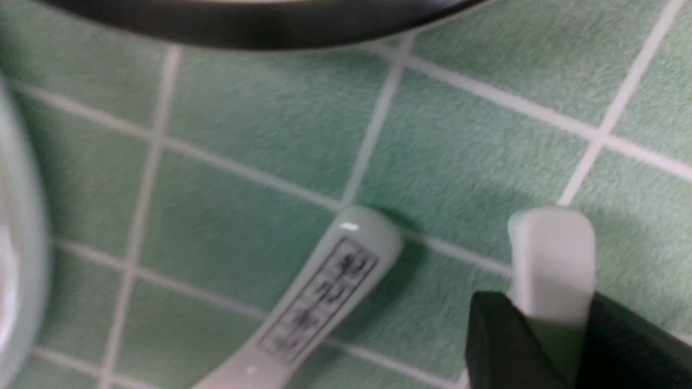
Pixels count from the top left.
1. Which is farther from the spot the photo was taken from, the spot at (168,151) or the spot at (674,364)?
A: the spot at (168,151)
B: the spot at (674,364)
A
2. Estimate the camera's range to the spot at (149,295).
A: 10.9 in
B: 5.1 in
B
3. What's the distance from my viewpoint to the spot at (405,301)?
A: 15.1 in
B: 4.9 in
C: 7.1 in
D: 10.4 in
B
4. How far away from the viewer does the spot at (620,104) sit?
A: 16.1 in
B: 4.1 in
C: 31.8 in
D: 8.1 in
B
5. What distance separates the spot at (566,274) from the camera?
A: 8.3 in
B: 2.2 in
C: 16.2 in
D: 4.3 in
D
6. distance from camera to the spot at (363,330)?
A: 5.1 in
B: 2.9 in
A
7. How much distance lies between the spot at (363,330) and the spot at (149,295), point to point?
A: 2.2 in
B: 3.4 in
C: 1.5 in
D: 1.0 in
A
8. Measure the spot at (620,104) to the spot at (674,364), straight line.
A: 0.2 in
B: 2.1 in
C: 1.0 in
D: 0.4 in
B
